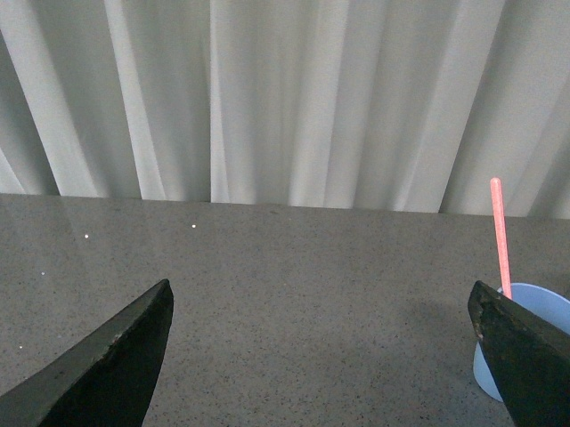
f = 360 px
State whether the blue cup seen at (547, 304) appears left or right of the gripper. right
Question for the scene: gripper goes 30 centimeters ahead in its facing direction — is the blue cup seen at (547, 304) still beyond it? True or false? false
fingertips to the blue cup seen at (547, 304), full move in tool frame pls 24.6 centimeters right, 17.4 centimeters down and 17.6 centimeters forward
